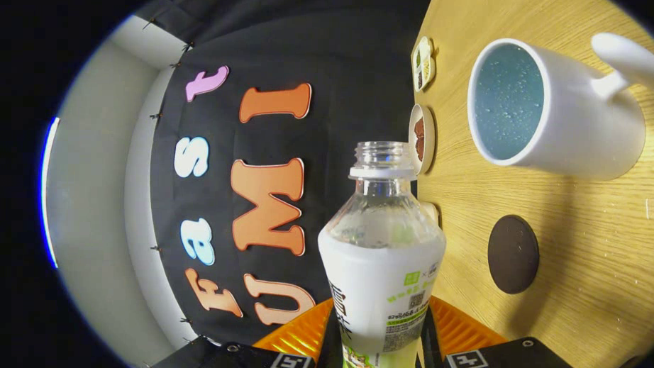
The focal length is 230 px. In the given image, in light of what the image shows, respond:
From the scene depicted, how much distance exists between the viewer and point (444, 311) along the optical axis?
3.80 inches

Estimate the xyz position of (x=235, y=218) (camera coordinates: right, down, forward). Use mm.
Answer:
(-346, 137, 809)

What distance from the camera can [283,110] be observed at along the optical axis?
2.527ft

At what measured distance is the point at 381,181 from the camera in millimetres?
94

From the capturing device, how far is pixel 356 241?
8.6 centimetres

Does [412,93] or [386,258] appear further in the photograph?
[412,93]

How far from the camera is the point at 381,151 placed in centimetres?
9.4

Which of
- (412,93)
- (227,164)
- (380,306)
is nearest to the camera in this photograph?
(380,306)

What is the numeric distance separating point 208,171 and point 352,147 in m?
0.574

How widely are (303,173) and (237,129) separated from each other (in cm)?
33.7

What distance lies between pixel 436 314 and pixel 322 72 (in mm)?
848

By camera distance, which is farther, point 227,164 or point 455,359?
point 227,164

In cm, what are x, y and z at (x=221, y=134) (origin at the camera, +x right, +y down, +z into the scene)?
(-42.1, -22.3, 82.8)

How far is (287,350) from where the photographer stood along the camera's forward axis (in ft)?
0.260

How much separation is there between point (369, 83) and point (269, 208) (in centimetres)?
58.0

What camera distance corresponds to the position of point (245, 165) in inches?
30.80

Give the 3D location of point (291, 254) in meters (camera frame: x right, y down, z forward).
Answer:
(-0.129, 0.272, 0.758)

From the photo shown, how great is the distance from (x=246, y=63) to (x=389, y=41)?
1.901 ft

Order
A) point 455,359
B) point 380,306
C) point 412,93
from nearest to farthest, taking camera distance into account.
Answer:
1. point 455,359
2. point 380,306
3. point 412,93

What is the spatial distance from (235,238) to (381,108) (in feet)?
2.367

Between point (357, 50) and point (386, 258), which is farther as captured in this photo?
point (357, 50)

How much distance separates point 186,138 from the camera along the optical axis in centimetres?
88.0

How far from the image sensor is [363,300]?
0.278 feet
